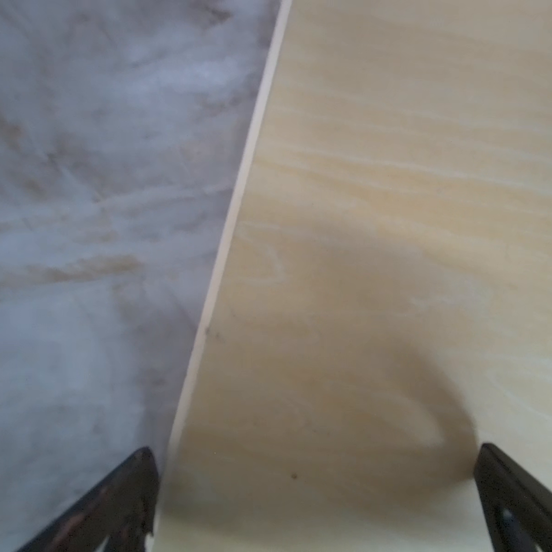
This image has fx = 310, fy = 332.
> What's the sideways correction so the jaws line up with the marble at 493,269 (m)? Reply in plain English.
Estimate: 0.056 m right.
> wrist camera: gripper needs up or down to point at the marble at 493,269? Reply in plain English.
It has to go up to point at the marble at 493,269.
> Along the line the hand is pointing, how far ahead of the fingertips does the marble at 493,269 lie (m)? Reply in plain English.
Close to 0.029 m.
